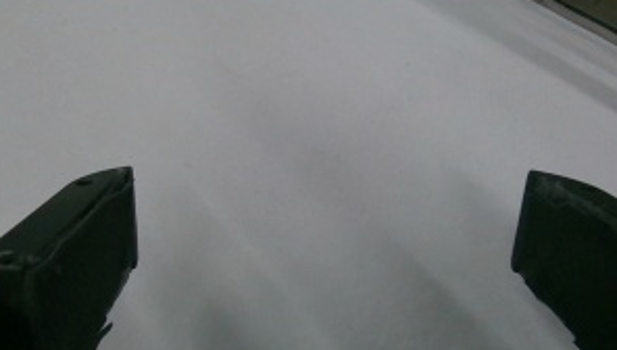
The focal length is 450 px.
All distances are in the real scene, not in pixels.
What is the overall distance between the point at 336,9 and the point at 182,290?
0.120 metres

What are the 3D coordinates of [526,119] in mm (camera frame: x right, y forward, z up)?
(68, 146, 17)

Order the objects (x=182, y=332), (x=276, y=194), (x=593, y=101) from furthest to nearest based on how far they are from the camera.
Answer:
(x=593, y=101)
(x=276, y=194)
(x=182, y=332)

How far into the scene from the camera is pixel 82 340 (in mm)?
67

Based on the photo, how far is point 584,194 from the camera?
0.080m

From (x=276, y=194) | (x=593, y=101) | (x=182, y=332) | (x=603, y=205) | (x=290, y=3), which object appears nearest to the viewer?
(x=603, y=205)

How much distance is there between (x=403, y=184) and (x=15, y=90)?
0.445 feet

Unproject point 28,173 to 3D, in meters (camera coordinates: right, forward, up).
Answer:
(-0.086, 0.133, 0.000)

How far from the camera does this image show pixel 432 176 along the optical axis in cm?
13.4

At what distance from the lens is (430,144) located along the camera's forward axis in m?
0.140

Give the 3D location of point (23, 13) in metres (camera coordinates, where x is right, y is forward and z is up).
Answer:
(-0.117, 0.175, 0.066)

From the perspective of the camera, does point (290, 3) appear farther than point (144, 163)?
Yes

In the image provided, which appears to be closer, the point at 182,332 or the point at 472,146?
the point at 182,332

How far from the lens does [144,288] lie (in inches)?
4.53

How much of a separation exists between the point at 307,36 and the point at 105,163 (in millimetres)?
85

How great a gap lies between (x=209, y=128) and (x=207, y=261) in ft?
0.148

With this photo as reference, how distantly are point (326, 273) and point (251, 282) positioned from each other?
19mm

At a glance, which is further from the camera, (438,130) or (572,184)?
(438,130)

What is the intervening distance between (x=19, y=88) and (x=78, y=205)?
0.112 m

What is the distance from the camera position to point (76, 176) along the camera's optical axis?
0.436 feet

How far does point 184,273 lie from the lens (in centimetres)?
11.7

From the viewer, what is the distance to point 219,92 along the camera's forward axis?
15.2 centimetres

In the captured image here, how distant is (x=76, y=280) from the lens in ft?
0.211
